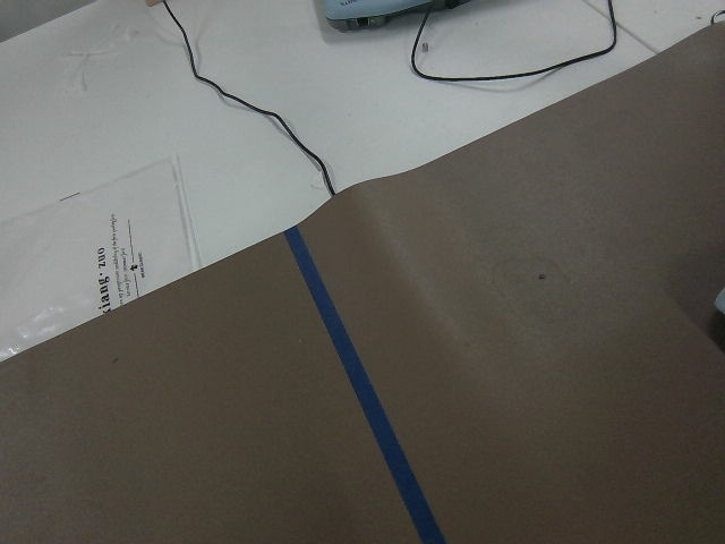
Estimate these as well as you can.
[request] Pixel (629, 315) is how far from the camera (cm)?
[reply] 28.3 centimeters
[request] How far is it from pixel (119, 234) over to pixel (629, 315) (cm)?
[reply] 46.8 centimeters
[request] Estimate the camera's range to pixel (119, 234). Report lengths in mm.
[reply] 534 millimeters
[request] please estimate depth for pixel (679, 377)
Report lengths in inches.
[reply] 10.3 inches
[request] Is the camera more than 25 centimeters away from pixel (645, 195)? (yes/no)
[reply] yes
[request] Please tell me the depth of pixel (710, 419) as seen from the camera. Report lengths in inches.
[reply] 9.8 inches
